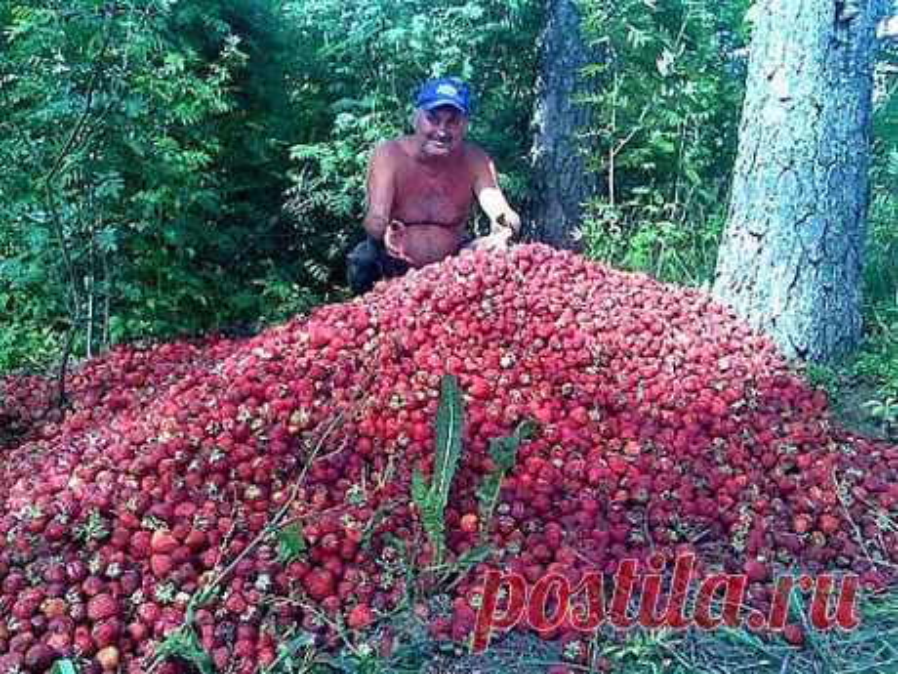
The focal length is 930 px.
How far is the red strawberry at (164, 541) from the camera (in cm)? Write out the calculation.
Edge pixels: (150, 543), (178, 543)
Real size ≈ 6.0 cm
Size in the image = 178 - 150 = 28 px
Distance from the camera = focal length × real size / size in the image = 930 × 6.0 / 28 = 199.3 cm
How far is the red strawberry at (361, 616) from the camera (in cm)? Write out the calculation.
Edge pixels: (346, 616), (373, 616)
Real size ≈ 5.4 cm
Size in the image = 373 - 346 = 27 px
Distance from the camera = focal length × real size / size in the image = 930 × 5.4 / 27 = 186.0 cm
